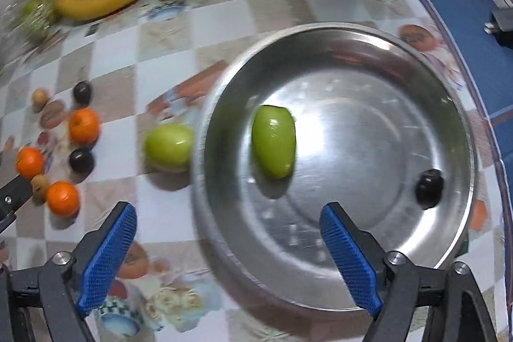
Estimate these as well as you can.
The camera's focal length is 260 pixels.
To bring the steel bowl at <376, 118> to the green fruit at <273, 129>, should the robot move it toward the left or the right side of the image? left
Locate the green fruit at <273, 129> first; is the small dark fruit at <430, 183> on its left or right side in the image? right
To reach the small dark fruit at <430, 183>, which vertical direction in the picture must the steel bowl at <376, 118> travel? down
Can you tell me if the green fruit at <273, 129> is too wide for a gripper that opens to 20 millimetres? yes
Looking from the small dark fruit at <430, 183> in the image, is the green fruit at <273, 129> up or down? up
